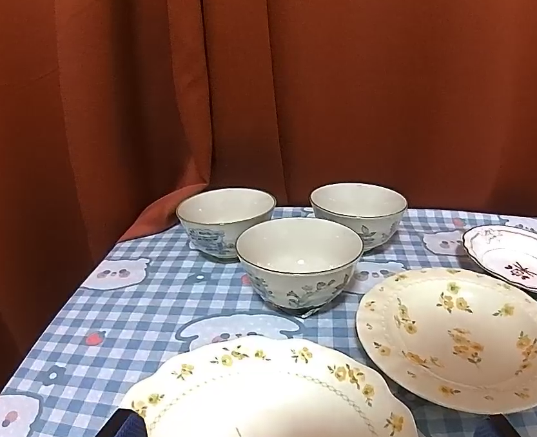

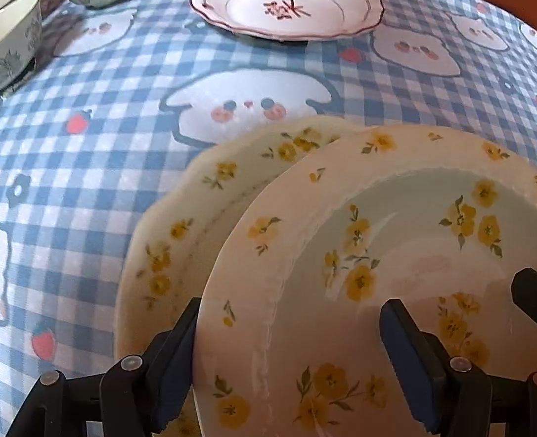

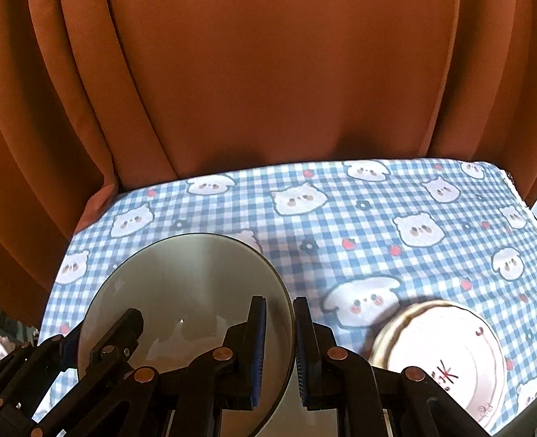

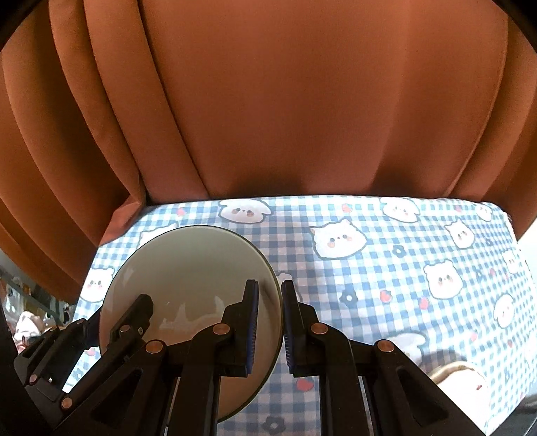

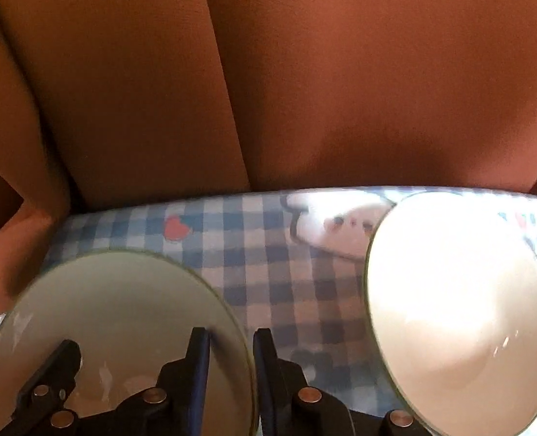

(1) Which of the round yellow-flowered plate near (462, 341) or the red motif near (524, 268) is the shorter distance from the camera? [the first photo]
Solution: The round yellow-flowered plate is closest.
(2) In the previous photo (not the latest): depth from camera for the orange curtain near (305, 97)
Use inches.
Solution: Its depth is about 11.1 inches.
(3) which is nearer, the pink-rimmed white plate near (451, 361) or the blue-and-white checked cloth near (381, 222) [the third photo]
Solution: The pink-rimmed white plate sits closer.
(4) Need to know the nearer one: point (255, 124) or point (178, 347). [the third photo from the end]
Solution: Point (178, 347) is nearer the lens.
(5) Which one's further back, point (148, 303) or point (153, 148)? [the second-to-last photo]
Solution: Point (153, 148) sits farther back.
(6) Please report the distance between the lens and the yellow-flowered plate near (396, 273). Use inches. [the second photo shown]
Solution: 4.7 inches or so.
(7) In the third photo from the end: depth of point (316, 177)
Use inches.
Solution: 20.0 inches.
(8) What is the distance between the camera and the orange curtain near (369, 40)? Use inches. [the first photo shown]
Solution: Close to 20.9 inches.
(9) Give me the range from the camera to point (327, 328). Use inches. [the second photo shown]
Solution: Around 4.3 inches.
